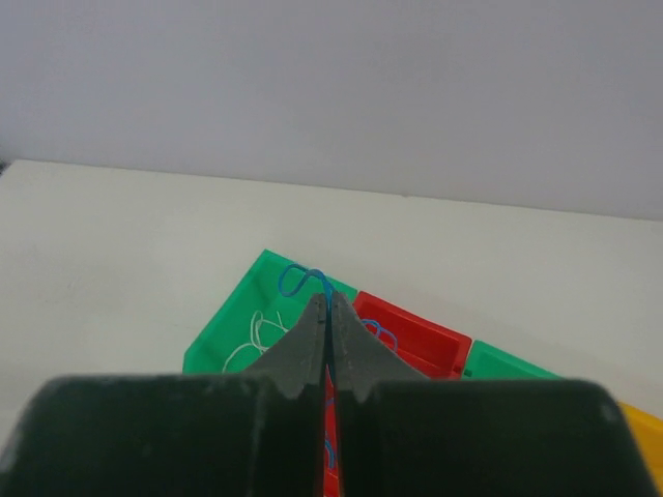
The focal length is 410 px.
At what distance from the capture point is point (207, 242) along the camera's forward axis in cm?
56.9

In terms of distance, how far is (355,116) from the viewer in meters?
0.500

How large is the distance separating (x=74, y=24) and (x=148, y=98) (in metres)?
0.109

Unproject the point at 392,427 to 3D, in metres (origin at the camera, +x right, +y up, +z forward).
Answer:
(0.005, -0.013, 0.031)

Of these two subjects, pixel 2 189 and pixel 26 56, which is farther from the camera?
pixel 2 189

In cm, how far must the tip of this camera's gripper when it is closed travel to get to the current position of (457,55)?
37.0

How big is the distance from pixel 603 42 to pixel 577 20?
36 millimetres

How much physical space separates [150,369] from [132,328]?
0.064m

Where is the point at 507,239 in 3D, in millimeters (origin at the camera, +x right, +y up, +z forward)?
(231, 19, 534)

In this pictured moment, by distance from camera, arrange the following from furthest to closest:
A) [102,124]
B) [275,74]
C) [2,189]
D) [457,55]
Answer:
[2,189] > [102,124] > [275,74] > [457,55]

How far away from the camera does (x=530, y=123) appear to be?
18.10 inches

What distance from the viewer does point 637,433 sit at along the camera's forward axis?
0.335 metres

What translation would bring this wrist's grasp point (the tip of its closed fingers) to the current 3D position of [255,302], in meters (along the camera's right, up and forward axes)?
(-0.087, -0.038, 0.311)

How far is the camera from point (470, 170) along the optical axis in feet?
1.739

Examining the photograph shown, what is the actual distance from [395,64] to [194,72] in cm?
24.7

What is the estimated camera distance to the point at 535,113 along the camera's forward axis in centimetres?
44.8

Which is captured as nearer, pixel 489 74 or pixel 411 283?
pixel 489 74

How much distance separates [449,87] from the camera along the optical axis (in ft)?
1.462

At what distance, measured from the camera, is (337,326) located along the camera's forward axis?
0.354 feet

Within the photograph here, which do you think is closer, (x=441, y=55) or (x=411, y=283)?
(x=441, y=55)

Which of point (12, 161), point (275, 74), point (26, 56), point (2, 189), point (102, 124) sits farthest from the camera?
point (12, 161)

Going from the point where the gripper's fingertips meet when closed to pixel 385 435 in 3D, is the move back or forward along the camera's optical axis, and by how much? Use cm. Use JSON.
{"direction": "back", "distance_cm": 11.8}

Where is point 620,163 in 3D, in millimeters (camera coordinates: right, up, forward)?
(342, 108, 476)

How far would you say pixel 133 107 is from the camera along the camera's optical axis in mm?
562

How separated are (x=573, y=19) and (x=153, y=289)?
1.807 ft

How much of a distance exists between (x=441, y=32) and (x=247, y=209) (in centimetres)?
34.6

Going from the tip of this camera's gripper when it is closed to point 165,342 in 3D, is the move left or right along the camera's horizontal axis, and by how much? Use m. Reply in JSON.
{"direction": "left", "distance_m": 0.201}
